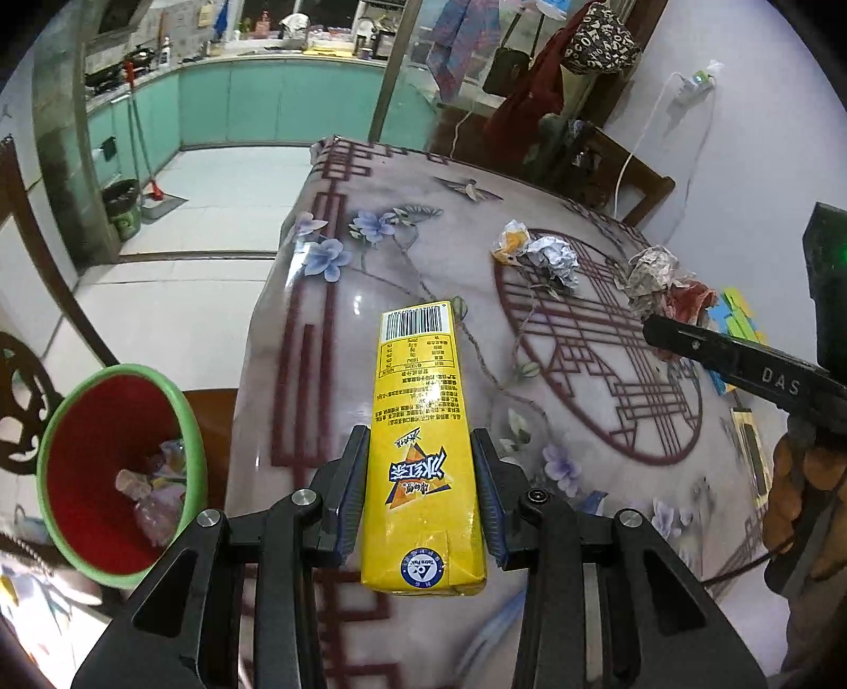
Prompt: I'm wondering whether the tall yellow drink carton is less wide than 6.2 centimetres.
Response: yes

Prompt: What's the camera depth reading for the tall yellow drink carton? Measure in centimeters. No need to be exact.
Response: 12

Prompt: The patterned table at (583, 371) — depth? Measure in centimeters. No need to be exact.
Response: 33

